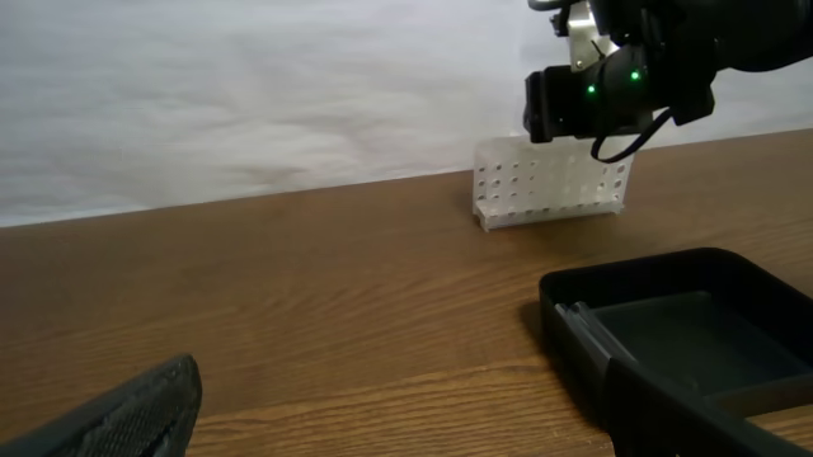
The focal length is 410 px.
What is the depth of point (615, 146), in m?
0.452
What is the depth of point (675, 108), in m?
0.281
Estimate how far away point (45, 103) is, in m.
0.518
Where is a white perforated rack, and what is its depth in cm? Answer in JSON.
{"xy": [540, 182], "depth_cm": 47.6}
